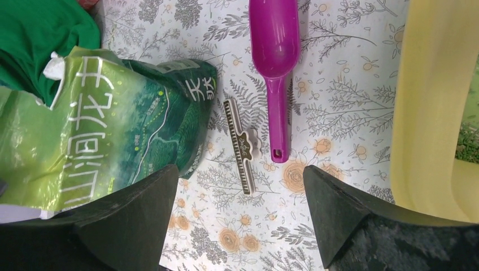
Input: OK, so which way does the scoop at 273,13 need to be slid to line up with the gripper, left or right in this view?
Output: left
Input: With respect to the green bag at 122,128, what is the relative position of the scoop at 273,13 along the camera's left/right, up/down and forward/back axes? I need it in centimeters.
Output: 18.0 cm to the right, 12.8 cm up and 1.9 cm back
